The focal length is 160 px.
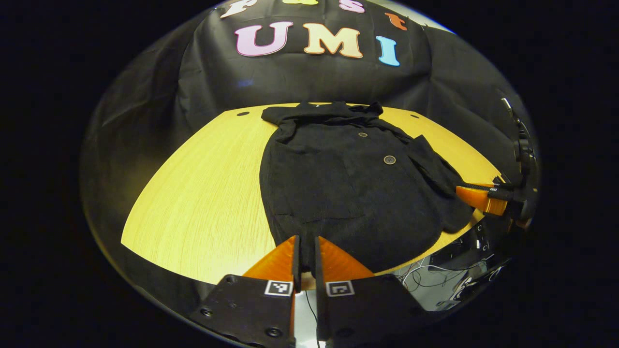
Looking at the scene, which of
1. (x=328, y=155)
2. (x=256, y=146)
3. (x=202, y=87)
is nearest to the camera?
(x=328, y=155)

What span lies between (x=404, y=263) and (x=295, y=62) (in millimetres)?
859

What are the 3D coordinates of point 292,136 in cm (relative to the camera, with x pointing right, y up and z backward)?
(-3.6, 9.6, -31.3)

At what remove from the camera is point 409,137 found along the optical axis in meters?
0.306

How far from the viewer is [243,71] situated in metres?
0.552

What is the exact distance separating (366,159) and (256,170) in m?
0.184

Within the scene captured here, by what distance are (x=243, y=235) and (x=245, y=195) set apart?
0.211ft

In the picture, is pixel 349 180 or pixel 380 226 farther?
pixel 349 180

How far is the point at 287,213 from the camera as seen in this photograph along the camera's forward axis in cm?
16.6

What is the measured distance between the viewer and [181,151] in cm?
29.3

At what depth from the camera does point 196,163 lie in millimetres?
249

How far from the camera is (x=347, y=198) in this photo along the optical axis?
18.2 cm

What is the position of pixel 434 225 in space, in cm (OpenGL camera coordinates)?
(15.8, -7.1, -13.7)

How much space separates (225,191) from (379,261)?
8.57 inches

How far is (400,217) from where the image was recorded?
0.154 metres

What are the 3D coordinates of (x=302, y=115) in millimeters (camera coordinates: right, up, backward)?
(-16, 161, -336)

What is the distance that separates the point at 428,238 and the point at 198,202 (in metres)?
0.306

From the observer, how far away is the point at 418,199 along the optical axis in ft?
0.567

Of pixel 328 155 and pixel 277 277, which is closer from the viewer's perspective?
pixel 277 277

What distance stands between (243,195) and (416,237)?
22.4 cm

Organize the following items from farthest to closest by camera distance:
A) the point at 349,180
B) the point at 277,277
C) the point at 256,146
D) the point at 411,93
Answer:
the point at 411,93 > the point at 256,146 > the point at 349,180 > the point at 277,277

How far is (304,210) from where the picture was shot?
170mm

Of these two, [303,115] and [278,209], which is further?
[303,115]
